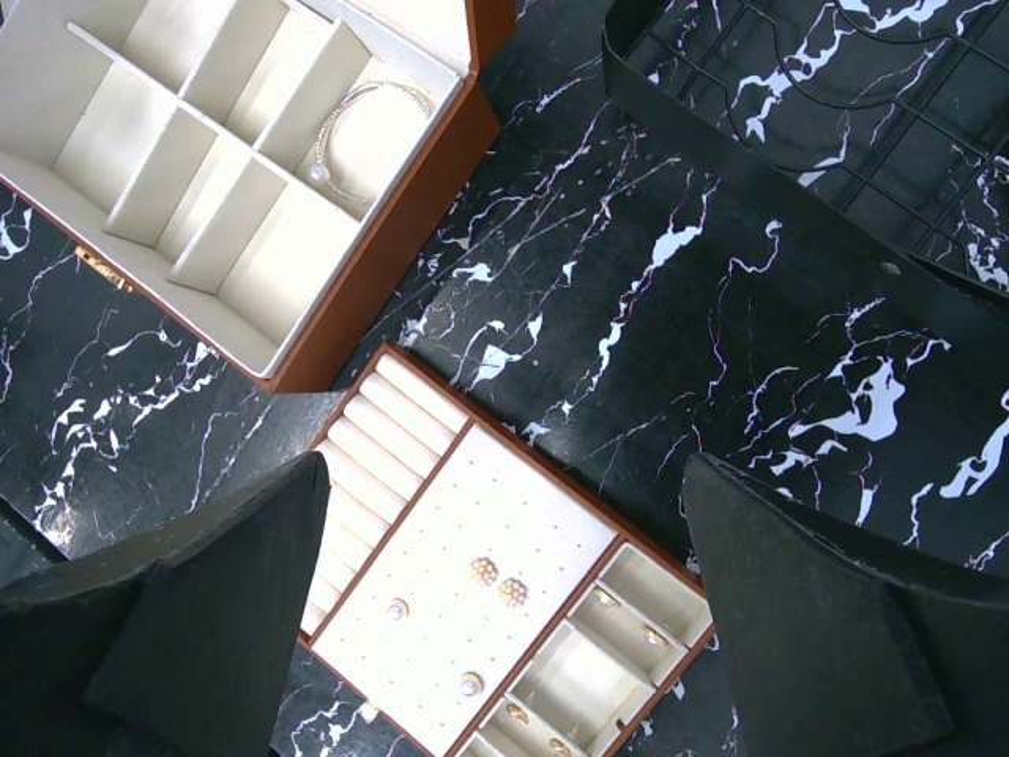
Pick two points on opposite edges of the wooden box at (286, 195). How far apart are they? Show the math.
Physical size ≈ 21.7 cm
Edge pixels: (24, 195), (454, 195)
Size in pixels = 454 - 24 = 430 px
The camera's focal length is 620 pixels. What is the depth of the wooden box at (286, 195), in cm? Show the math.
Distance from the camera = focal length × physical size / size in pixels = 620 × 21.7 / 430 = 31.3 cm
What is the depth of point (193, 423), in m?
0.360
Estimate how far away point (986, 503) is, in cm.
28.6
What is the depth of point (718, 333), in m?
0.308
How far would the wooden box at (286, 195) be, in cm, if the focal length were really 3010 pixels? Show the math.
Distance from the camera = focal length × physical size / size in pixels = 3010 × 21.7 / 430 = 151.9 cm
